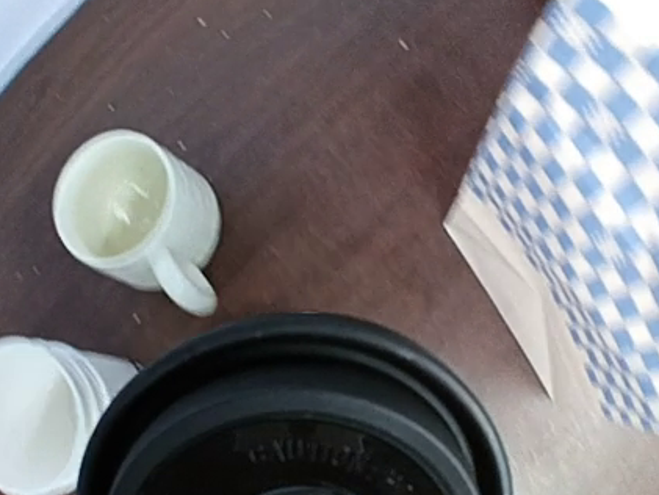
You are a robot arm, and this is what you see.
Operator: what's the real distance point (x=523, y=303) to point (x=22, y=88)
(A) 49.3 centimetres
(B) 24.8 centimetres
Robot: (A)
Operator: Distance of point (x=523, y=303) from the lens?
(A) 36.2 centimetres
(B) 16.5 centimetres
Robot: (A)
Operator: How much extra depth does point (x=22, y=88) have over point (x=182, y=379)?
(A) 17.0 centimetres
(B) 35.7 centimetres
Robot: (B)
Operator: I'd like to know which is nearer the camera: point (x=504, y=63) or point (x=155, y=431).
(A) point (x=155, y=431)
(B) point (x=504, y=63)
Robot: (A)
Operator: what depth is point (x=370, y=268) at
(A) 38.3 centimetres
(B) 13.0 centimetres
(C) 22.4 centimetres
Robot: (A)
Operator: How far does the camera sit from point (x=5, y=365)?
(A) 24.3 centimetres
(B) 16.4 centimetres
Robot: (A)
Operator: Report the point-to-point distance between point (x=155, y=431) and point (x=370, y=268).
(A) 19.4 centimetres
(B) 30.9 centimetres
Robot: (B)
